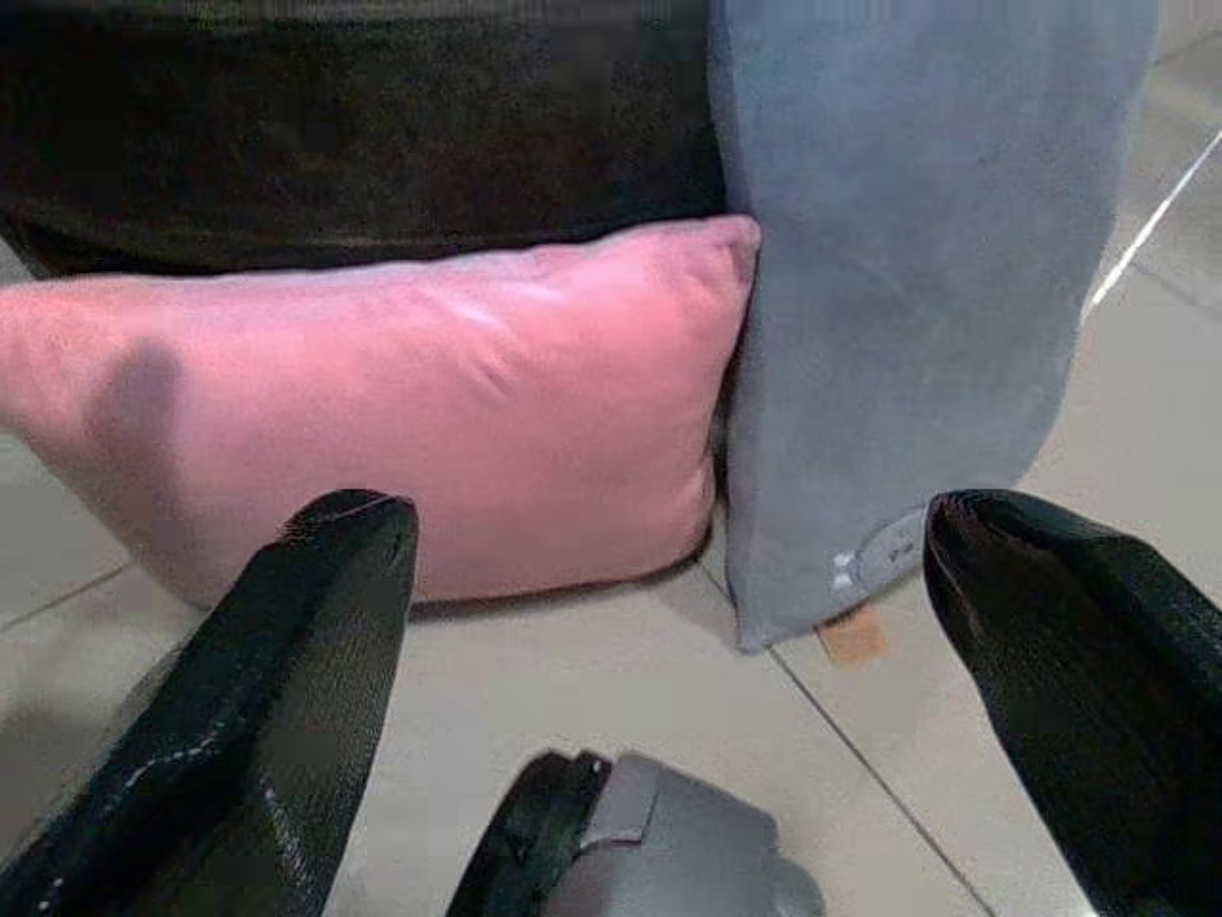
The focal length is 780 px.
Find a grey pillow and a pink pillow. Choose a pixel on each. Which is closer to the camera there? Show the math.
Grey pillow: pixel (923, 151), depth: about 31.9 cm
Pink pillow: pixel (527, 392), depth: about 38.1 cm
Comparison: 31.9 < 38.1
Closer: grey pillow
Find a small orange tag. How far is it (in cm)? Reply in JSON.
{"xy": [854, 639], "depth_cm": 52.6}
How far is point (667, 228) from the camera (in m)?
0.373
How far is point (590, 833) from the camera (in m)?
0.177
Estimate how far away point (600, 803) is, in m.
0.186
